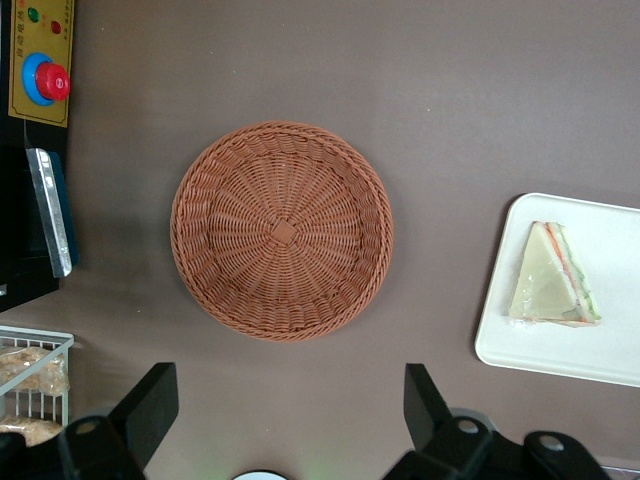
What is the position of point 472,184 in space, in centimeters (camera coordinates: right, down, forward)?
(21.1, -8.6, 54.6)

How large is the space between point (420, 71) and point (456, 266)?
0.910 ft

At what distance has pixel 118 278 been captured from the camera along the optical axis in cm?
58.4

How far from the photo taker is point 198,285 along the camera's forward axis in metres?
0.54

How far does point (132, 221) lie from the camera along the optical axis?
566 mm

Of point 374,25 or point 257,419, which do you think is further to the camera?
point 257,419

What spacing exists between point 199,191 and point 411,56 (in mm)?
336

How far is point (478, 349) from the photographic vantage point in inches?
23.16

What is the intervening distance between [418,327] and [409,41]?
1.326 ft

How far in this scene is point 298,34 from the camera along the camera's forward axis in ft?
1.68

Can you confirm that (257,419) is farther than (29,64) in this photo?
Yes

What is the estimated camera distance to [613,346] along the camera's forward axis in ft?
1.93

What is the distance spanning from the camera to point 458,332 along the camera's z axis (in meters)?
0.59

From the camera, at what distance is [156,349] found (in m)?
0.61

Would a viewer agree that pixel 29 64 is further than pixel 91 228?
No

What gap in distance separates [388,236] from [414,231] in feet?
0.24

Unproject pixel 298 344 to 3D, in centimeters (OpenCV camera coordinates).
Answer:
(-3.7, 15.3, 59.9)

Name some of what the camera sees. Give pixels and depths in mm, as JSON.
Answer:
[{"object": "tray", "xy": [611, 358], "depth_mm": 592}, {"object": "basket", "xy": [281, 231], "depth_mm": 551}]
